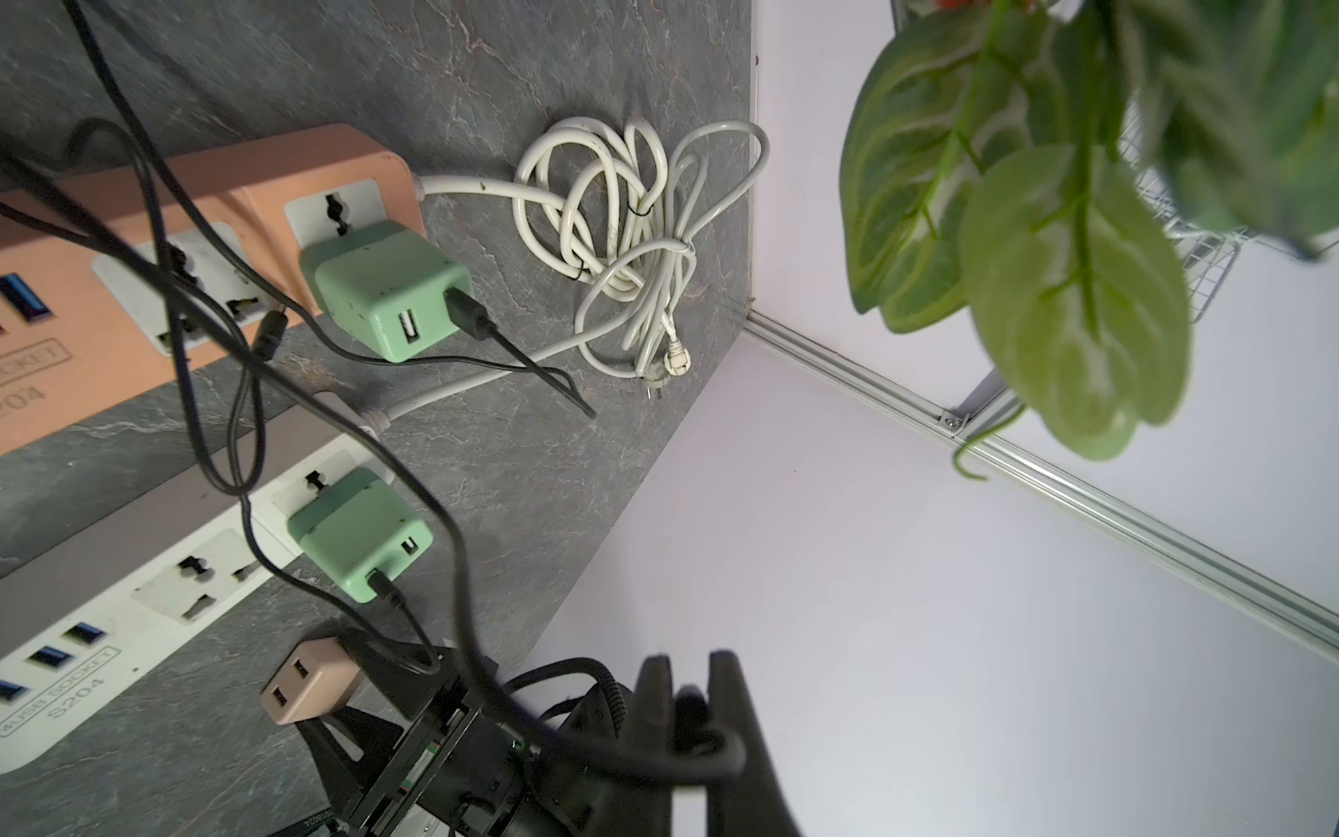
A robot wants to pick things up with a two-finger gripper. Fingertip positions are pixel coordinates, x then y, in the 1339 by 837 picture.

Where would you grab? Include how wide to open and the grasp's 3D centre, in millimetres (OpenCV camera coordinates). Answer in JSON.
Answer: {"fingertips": [[377, 522], [440, 453]], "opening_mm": 48, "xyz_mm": [-158, 41, 279]}

